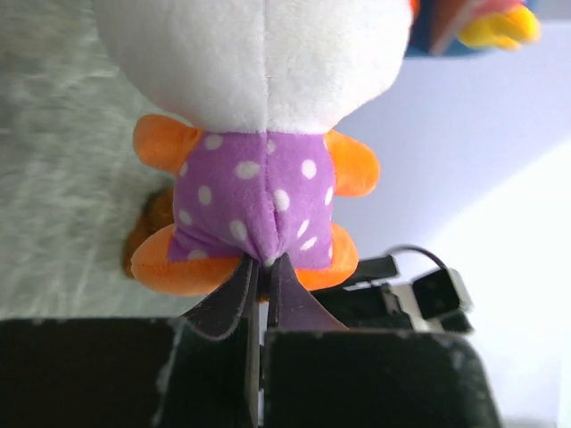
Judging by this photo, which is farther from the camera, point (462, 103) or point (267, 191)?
point (462, 103)

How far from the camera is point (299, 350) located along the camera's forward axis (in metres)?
0.032

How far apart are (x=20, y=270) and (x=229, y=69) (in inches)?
10.86

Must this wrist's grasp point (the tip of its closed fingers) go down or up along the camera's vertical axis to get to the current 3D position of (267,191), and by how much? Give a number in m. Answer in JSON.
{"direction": "up", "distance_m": 0.027}

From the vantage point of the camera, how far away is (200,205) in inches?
5.14

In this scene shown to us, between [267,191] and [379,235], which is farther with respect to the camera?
[379,235]

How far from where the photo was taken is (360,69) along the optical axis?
12.4 cm

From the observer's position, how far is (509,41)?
0.417 metres

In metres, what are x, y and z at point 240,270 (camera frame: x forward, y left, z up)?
(0.115, 0.014, -0.018)

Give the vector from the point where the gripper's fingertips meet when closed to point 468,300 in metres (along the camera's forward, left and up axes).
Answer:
(0.164, -0.173, -0.058)

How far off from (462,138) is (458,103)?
0.085 metres

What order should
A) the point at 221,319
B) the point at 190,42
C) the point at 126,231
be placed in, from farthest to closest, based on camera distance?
the point at 126,231, the point at 190,42, the point at 221,319

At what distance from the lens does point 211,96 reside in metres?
0.118

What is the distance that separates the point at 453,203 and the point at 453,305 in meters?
0.600

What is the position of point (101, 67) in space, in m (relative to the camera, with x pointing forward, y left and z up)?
(0.375, 0.199, 0.162)

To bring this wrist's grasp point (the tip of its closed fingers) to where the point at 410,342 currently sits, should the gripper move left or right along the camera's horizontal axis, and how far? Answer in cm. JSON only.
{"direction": "right", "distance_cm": 1.8}

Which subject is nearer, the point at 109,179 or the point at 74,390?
the point at 74,390

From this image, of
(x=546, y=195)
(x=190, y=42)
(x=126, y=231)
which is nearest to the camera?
(x=190, y=42)

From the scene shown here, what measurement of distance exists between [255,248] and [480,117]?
35.01 inches

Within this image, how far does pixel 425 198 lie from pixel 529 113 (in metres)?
0.315

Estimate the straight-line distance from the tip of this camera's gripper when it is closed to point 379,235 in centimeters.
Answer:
75.1

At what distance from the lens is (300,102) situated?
12.4 centimetres

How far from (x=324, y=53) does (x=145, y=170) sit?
41.5 cm

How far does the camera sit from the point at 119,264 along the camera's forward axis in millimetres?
421

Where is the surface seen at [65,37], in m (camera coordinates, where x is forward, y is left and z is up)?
(0.323, 0.204, 0.168)

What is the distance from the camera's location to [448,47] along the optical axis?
0.495 m

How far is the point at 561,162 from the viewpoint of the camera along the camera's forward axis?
0.818 meters
